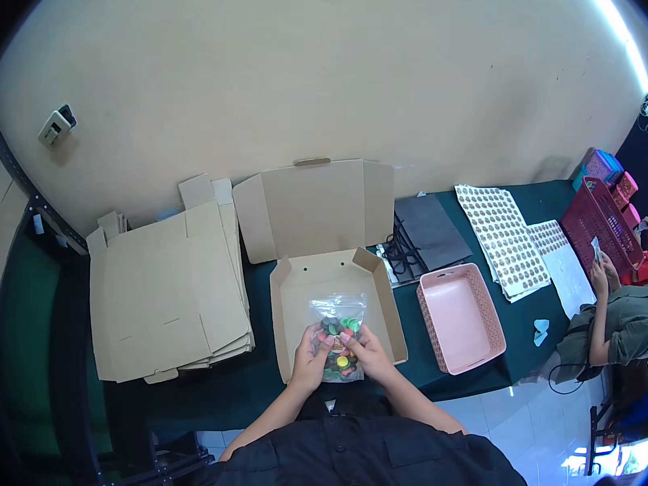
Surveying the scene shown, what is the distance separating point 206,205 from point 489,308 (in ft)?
3.01

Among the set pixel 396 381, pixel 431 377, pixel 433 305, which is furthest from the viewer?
pixel 433 305

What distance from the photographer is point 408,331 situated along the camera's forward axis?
27.39 inches

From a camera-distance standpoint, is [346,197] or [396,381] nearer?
[396,381]

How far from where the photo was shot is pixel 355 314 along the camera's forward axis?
0.42 m

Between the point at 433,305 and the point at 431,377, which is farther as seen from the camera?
the point at 433,305

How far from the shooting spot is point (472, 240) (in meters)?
0.82

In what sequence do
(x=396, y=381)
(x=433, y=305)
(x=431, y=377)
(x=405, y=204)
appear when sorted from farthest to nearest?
(x=405, y=204)
(x=433, y=305)
(x=431, y=377)
(x=396, y=381)

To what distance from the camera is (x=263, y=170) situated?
68.1 centimetres

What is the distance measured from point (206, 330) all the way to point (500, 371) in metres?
0.84

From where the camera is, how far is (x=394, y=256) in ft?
2.64

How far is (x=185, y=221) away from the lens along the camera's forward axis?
59.6 cm

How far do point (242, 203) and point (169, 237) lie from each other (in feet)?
0.75

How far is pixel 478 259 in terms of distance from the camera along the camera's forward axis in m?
0.77

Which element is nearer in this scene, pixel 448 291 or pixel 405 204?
pixel 448 291

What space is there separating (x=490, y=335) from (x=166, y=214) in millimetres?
1119

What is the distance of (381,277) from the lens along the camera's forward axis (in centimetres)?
73.1

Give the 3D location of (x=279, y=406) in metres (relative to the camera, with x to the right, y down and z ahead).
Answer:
(-0.081, 0.287, 0.364)

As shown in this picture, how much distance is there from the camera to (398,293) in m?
0.75

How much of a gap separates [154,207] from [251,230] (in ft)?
1.13

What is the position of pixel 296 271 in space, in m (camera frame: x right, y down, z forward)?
(-0.088, 0.093, 0.798)

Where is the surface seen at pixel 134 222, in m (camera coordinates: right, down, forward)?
(-0.643, -0.071, 0.657)

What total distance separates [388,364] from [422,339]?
35.9 centimetres
